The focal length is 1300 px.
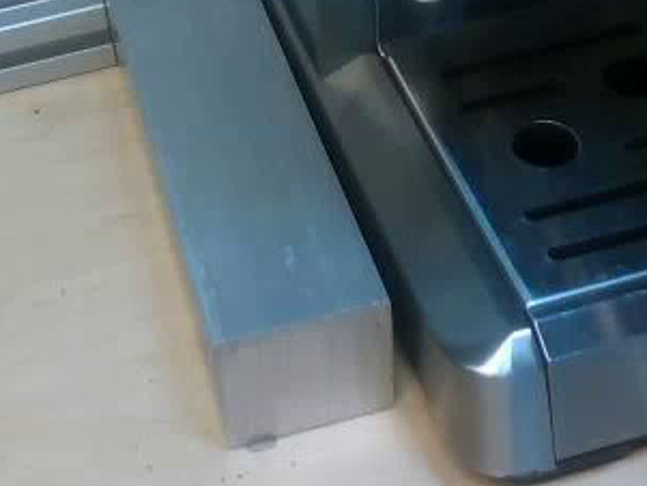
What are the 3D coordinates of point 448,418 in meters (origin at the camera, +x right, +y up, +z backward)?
(0.034, -0.047, -0.356)

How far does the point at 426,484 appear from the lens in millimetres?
369

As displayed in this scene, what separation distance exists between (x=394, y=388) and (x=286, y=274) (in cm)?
5.6

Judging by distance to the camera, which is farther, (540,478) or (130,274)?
(130,274)

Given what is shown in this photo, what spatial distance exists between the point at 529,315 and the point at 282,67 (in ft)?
0.414

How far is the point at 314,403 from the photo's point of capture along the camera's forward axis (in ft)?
1.221

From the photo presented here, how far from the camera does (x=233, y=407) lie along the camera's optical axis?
364 millimetres

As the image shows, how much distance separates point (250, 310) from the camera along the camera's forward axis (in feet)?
1.152

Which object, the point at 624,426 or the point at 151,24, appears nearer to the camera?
the point at 624,426

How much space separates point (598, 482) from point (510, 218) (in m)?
0.077

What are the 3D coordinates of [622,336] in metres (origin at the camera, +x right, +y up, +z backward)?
(0.075, -0.024, -0.337)

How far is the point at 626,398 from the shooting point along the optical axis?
34.7 centimetres

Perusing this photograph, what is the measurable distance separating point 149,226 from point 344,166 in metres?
0.085

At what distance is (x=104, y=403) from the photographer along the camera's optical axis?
394 mm

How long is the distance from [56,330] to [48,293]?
0.64 inches

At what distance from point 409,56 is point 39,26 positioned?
0.152m

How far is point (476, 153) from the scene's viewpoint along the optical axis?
1.239 feet

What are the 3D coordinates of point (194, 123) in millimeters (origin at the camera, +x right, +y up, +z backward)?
(-40, 37, -402)

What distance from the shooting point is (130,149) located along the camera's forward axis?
468 millimetres

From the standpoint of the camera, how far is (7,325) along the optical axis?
415mm

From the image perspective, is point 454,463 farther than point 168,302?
No
